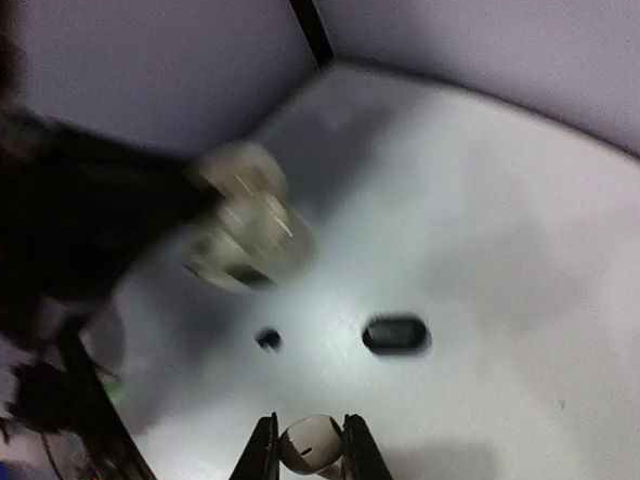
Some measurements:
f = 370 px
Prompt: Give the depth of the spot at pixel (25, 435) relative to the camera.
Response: around 16.5 inches

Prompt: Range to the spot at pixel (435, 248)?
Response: around 14.6 inches

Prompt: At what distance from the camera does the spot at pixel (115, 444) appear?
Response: around 14.6 inches

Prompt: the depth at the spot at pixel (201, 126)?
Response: around 24.9 inches

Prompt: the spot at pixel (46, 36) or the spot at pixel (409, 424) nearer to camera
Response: the spot at pixel (409, 424)

